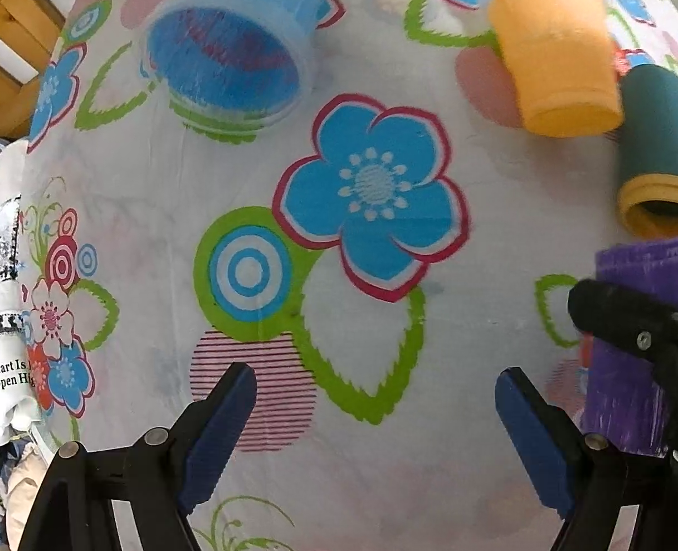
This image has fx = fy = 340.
Between the spot at pixel [473, 157] and the spot at pixel [633, 305], the lens is nearest to the spot at pixel [633, 305].
From the viewpoint of this photo, the spot at pixel [176, 329] is 14.3 cm away.
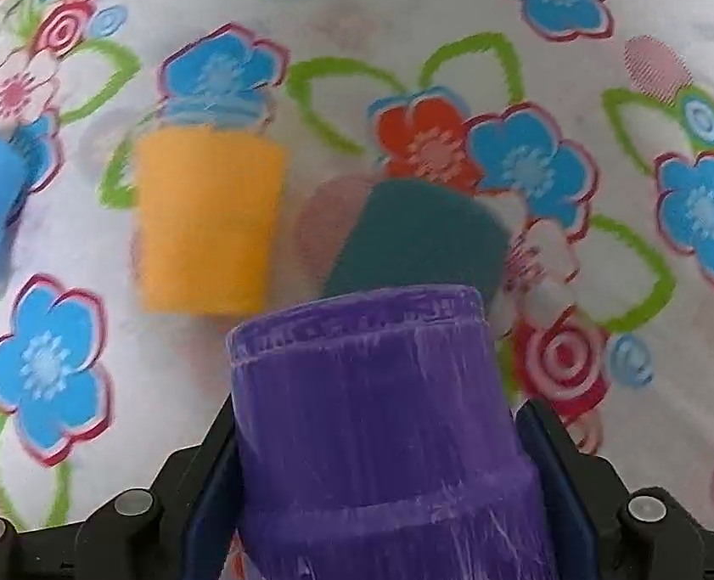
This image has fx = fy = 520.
Between the spot at pixel [307, 456] and the spot at pixel [501, 150], the lens is nearest to the spot at pixel [307, 456].
From the viewpoint of this photo, the spot at pixel [245, 338] is 9.0 cm away.
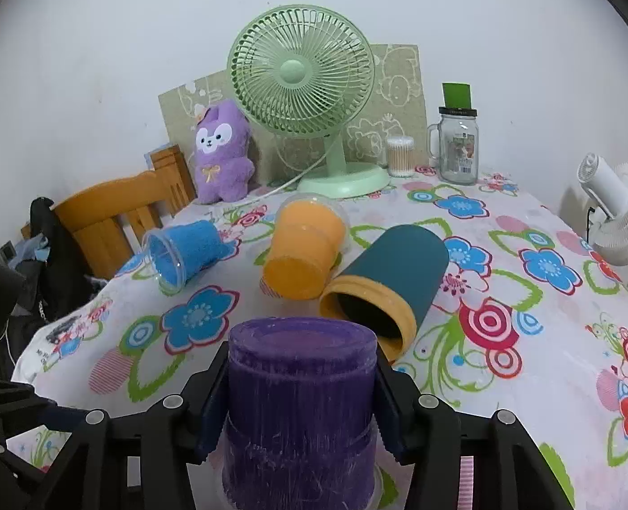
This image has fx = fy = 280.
Between the spot at pixel [180, 231] and the spot at pixel [358, 289], the lens is nearest to the spot at pixel [358, 289].
From the viewpoint of this photo, the spot at pixel [208, 413] is 6.9 cm away.
